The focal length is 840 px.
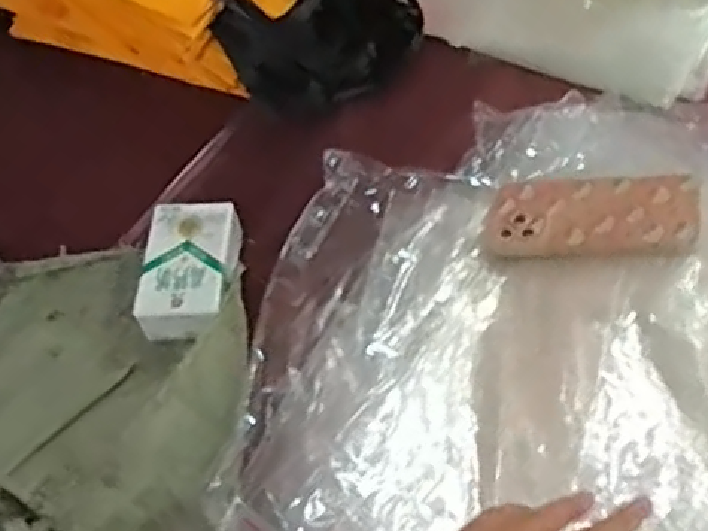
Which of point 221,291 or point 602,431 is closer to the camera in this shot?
point 602,431

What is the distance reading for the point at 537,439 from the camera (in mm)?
506

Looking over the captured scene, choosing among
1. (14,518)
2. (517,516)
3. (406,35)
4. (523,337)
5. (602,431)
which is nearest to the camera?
(517,516)

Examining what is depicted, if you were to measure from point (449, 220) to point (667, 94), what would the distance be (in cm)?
26.0

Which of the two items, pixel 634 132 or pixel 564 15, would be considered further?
pixel 564 15

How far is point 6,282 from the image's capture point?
0.702 meters

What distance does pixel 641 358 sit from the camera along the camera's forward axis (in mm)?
546

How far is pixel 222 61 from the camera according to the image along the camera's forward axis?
77.3cm

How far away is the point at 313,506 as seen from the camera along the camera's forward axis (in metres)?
0.487

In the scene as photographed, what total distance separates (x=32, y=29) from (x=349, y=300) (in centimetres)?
45.7

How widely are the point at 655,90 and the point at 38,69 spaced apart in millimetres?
599

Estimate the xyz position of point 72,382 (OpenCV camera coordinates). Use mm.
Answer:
(-211, 90, 649)

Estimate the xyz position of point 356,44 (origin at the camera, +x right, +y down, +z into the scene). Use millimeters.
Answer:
(5, -201, 793)

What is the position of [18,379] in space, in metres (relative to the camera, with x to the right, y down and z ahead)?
(-0.253, 0.088, 0.656)

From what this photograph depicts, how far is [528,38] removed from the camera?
841mm

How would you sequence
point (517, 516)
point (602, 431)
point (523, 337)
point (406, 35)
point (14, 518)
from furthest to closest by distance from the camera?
1. point (14, 518)
2. point (406, 35)
3. point (523, 337)
4. point (602, 431)
5. point (517, 516)

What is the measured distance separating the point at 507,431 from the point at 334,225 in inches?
10.17

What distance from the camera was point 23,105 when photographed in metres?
0.873

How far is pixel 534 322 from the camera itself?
591 millimetres

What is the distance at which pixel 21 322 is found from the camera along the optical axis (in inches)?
26.95

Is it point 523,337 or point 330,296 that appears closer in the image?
point 523,337

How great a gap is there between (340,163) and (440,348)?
20.2 centimetres

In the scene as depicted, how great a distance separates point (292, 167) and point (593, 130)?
0.877ft
